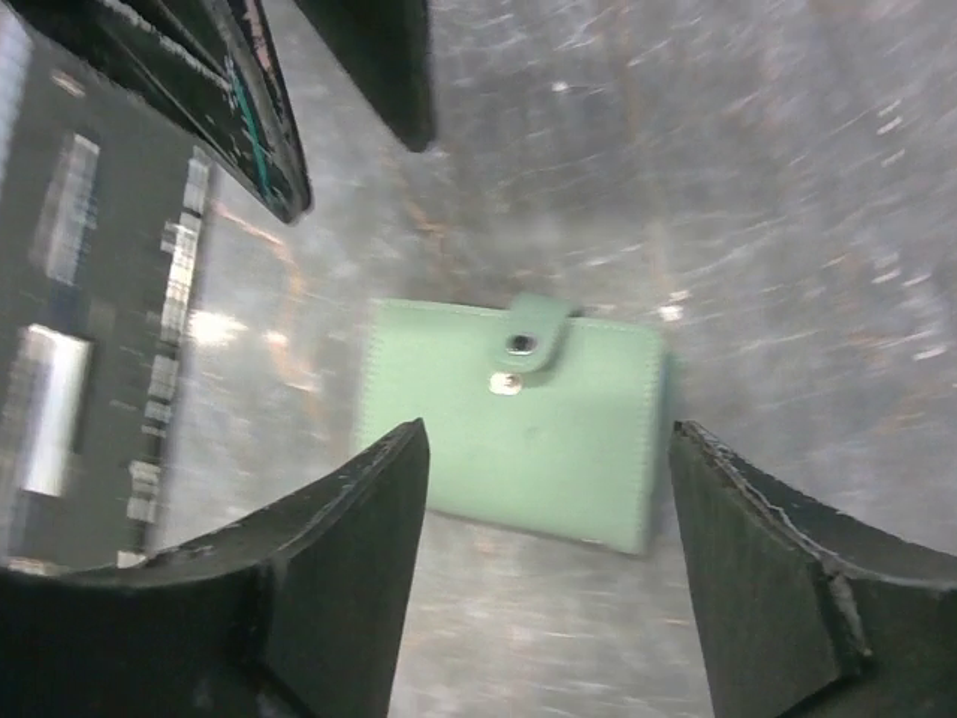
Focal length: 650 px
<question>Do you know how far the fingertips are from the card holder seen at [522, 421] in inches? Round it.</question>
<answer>3</answer>
